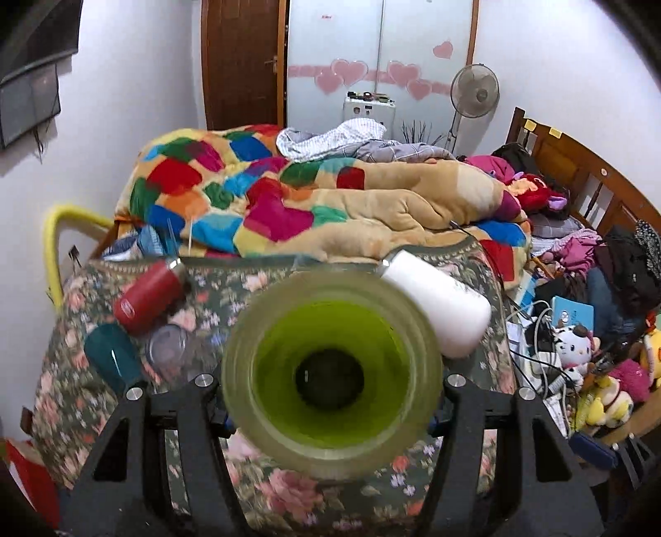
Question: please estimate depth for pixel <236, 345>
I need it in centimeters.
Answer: 7.5

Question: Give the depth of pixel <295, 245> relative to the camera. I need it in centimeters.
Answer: 52.2

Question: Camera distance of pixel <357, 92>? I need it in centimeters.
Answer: 157.4

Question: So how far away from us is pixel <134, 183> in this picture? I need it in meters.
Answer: 0.598

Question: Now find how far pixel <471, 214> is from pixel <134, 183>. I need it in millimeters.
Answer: 1020

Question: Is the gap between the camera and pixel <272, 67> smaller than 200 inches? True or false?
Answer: true

